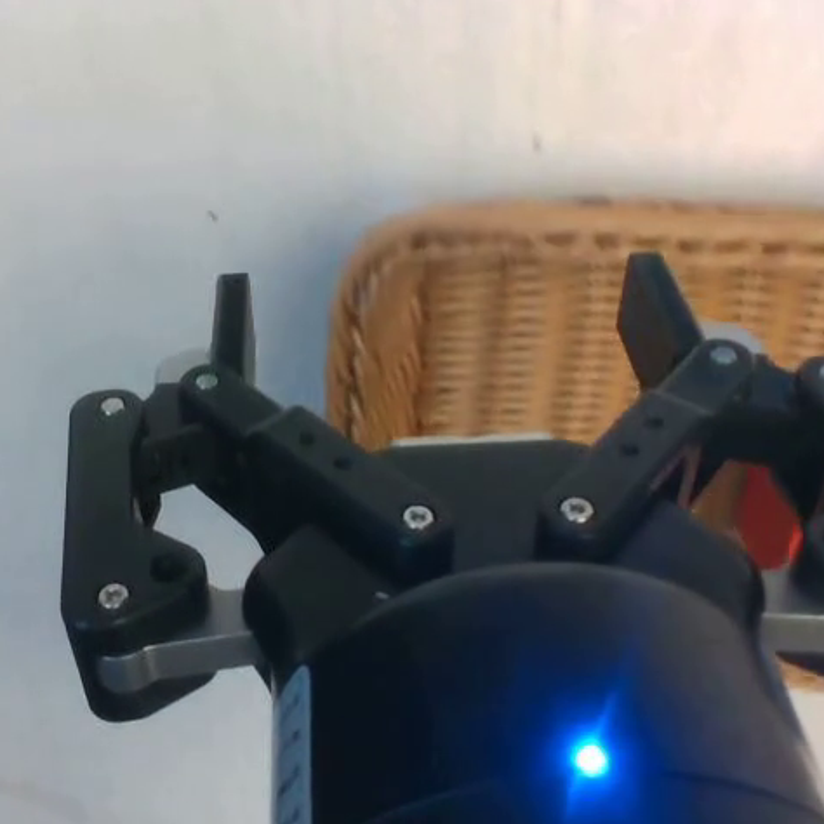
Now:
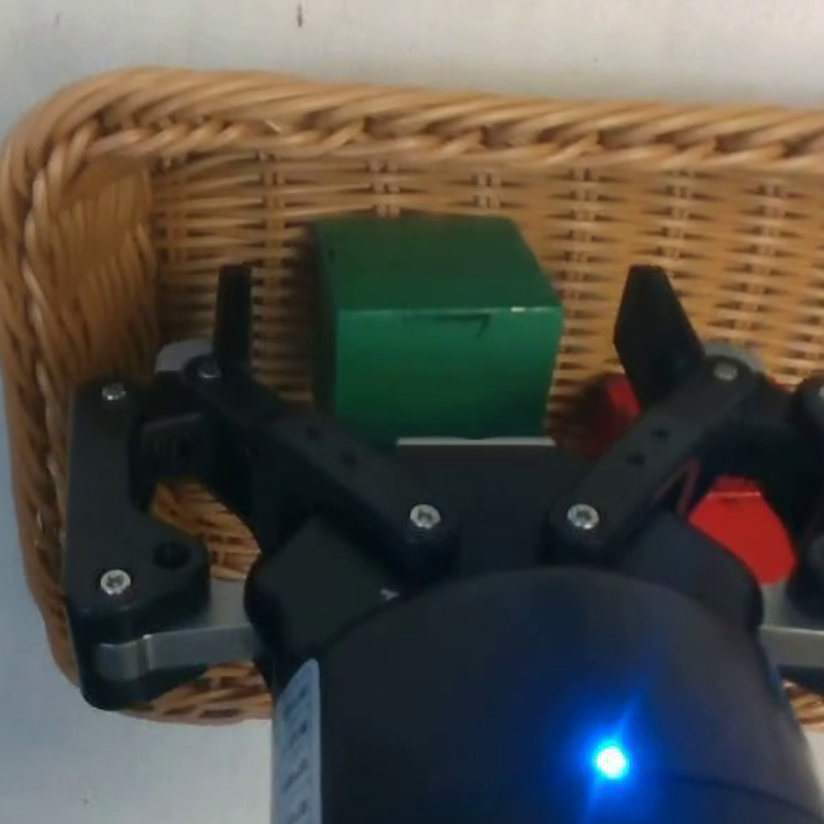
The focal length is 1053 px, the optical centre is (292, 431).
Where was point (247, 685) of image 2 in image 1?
hidden
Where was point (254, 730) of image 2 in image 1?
hidden
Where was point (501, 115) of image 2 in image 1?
[693, 232]
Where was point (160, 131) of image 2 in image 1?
[456, 243]
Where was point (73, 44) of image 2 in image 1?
[374, 167]
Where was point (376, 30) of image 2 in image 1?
[594, 153]
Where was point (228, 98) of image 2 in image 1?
[504, 222]
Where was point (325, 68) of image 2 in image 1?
[555, 180]
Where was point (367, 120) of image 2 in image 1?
[598, 235]
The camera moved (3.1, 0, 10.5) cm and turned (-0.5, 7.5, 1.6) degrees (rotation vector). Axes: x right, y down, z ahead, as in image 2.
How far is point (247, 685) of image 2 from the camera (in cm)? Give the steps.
In image 1: hidden, so can't triangulate
Depth: about 31.4 cm
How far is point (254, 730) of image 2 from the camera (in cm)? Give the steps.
In image 1: hidden, so can't triangulate
Depth: about 40.8 cm
